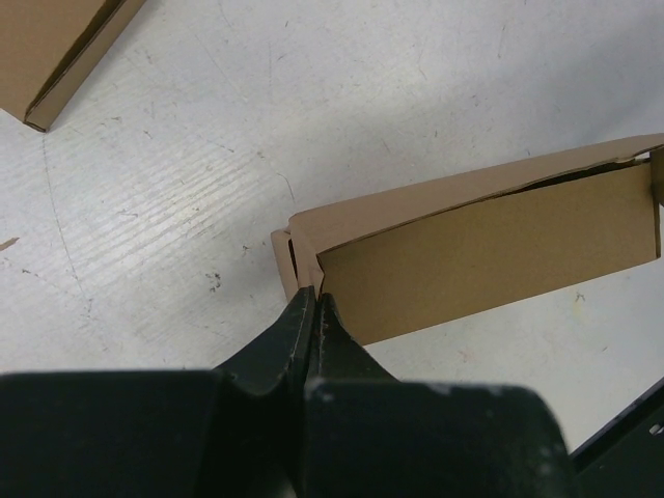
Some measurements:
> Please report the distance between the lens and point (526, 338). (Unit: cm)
30.0 cm
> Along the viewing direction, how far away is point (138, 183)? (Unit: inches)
9.1 in
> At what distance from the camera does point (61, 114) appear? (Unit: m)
0.220 m
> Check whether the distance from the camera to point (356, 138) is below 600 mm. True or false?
True
